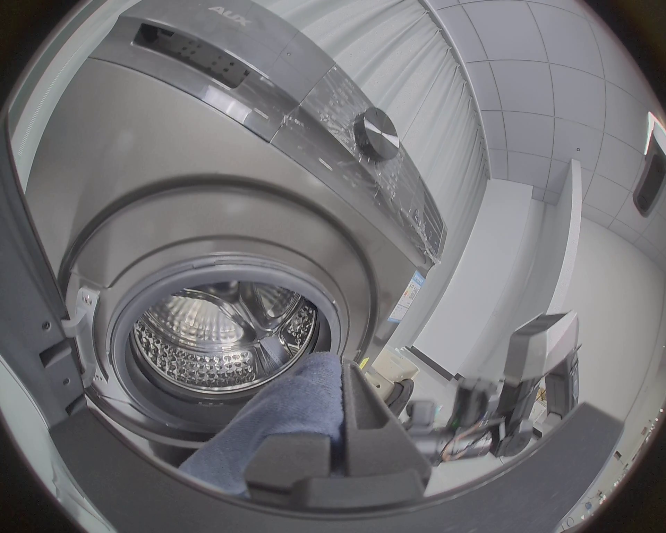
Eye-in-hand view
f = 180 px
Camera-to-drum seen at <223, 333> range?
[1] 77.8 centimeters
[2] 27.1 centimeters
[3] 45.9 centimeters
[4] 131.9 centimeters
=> 3
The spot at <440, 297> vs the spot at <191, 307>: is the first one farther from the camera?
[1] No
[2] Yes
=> 2
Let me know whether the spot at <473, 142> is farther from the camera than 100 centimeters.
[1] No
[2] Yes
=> 2
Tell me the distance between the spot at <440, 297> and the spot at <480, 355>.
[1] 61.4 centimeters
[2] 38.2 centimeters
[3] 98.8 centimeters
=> 3
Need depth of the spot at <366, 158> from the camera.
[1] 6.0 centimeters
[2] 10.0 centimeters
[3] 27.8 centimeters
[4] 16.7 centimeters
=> 4
